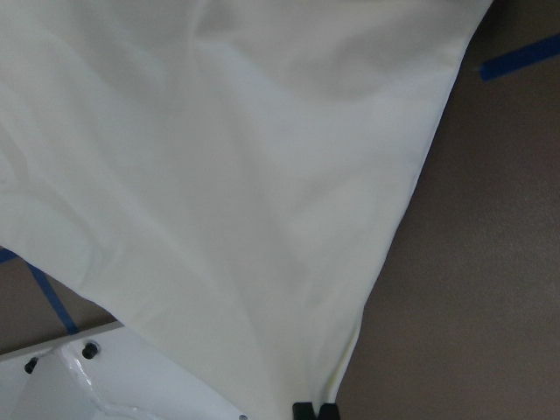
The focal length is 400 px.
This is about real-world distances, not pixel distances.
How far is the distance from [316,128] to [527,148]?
116 mm

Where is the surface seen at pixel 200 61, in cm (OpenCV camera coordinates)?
(-4.3, -7.8, 21.5)

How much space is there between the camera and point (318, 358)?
180mm

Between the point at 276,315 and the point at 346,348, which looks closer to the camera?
the point at 346,348

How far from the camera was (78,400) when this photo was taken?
332 millimetres

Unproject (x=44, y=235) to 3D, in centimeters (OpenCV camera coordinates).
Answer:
(-16.3, 1.9, 27.7)

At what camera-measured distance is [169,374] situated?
0.315 m

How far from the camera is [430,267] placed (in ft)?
0.821

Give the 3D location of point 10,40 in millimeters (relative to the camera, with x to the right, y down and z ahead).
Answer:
(-158, -98, 234)

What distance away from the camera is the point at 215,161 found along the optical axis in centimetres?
23.1

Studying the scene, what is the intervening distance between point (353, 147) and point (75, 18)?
0.171 metres

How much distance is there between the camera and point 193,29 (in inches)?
8.35

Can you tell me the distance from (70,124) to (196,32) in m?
0.096

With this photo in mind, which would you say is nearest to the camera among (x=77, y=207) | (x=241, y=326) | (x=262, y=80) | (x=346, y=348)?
(x=346, y=348)

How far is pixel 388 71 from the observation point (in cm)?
20.1

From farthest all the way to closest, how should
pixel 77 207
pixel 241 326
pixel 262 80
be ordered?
pixel 77 207
pixel 241 326
pixel 262 80

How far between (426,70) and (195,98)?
0.122 m

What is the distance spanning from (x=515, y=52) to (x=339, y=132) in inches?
3.76

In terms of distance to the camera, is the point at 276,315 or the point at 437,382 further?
the point at 437,382

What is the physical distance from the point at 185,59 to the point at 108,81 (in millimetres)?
51

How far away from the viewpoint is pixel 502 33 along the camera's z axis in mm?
201

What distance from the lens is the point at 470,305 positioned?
25.3cm

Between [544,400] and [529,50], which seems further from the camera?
[544,400]
